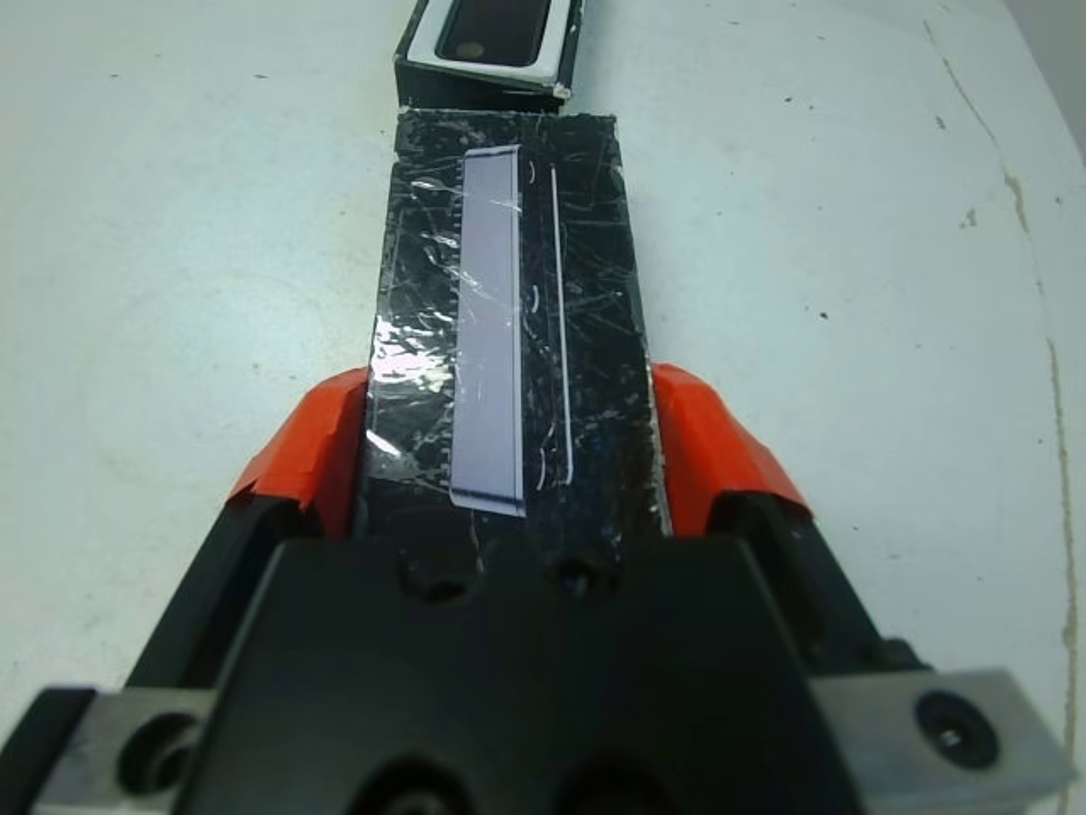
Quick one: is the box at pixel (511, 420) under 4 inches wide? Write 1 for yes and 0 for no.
1
